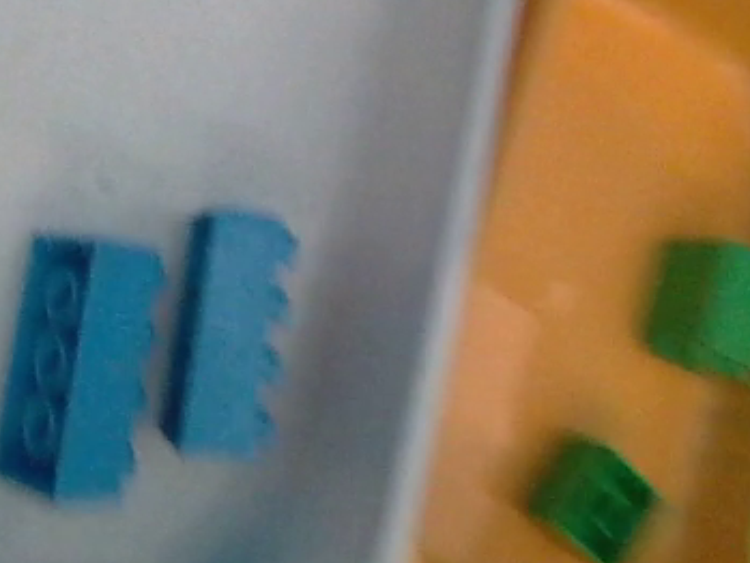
1. As seen in the picture, which way should the gripper move horizontally to make room between itself and the orange-yellow container at x=720, y=80?
[A] right
[B] left
[B]
2. Up or down: where is the orange-yellow container at x=720, y=80 in the image relative to the green lego at x=725, y=297?
[A] down
[B] up
[B]
3. Tell me if the gripper is on the right or left side of the green lego at x=725, y=297 as shown in the photo.
[A] right
[B] left
[B]
